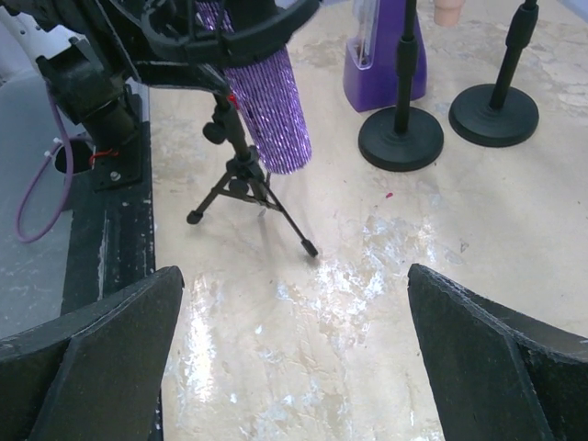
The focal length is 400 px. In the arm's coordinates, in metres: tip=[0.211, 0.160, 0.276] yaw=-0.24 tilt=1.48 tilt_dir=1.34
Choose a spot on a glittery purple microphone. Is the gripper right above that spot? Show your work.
Glittery purple microphone: at (263, 83)
Spot straight below the gripper: (335, 437)
Offset right in the picture: about -0.015 m
Offset up in the picture: about 0.128 m
Picture right, in the arm's axes = (cos(yaw), sin(yaw)) = (cos(-0.24), sin(-0.24)) = (0.971, -0.238)
Picture up, in the arm's axes = (-sin(yaw), cos(yaw)) = (0.238, 0.971)
Move = offset right * picture right + offset up * picture up = -0.015 * (0.971, -0.238) + 0.128 * (0.238, 0.971) = (0.016, 0.128) m
New position = tip + move = (0.211, 0.160) + (0.016, 0.128) = (0.227, 0.288) m
Length of the move = sqrt(0.016^2 + 0.128^2) = 0.129 m
Lined up (within 0.02 m)? 0.129 >= 0.02, so no
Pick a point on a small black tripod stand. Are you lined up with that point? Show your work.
Small black tripod stand: at (243, 183)
Spot straight below the gripper: (335, 437)
Offset right in the picture: about -0.072 m
Offset up in the picture: about 0.215 m
Picture right, in the arm's axes = (cos(yaw), sin(yaw)) = (cos(-0.24), sin(-0.24)) = (0.971, -0.238)
Picture up, in the arm's axes = (-sin(yaw), cos(yaw)) = (0.238, 0.971)
Move = offset right * picture right + offset up * picture up = -0.072 * (0.971, -0.238) + 0.215 * (0.238, 0.971) = (-0.019, 0.226) m
New position = tip + move = (0.211, 0.160) + (-0.019, 0.226) = (0.192, 0.386) m
Length of the move = sqrt((-0.019)^2 + 0.226^2) = 0.227 m
Lined up (within 0.02 m)? 0.227 >= 0.02, so no
